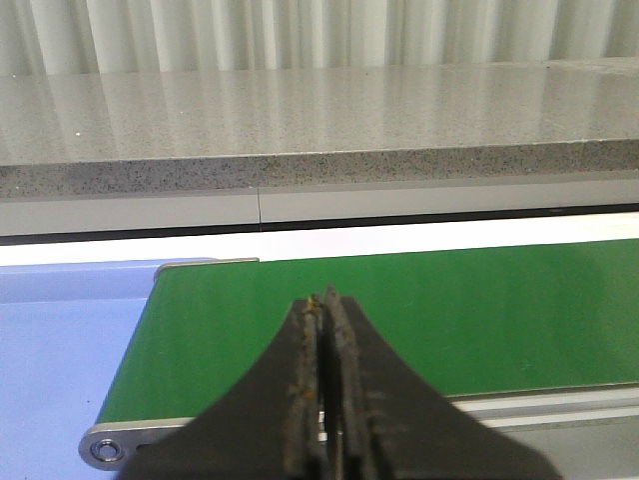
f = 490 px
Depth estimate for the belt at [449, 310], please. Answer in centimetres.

~31.9 centimetres.

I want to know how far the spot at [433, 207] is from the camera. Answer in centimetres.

~58.8 centimetres.

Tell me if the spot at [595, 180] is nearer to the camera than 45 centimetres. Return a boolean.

False

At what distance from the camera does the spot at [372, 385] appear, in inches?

~3.1 inches.

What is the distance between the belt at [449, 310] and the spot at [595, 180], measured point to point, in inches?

~14.8 inches.

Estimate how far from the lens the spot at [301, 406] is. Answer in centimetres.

~7.3 centimetres.

